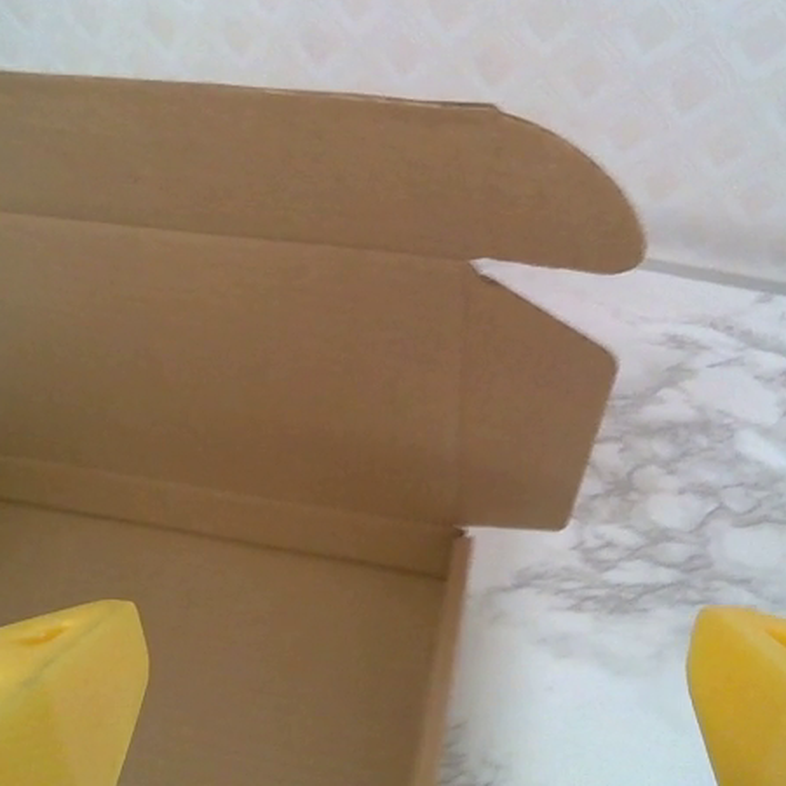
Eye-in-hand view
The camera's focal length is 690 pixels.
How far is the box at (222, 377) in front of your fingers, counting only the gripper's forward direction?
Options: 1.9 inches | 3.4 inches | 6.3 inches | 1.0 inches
6.3 inches
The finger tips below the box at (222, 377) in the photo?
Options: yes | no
yes
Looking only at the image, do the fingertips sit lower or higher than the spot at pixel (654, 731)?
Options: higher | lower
higher
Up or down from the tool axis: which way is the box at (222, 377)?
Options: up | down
down
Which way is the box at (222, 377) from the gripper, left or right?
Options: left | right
left
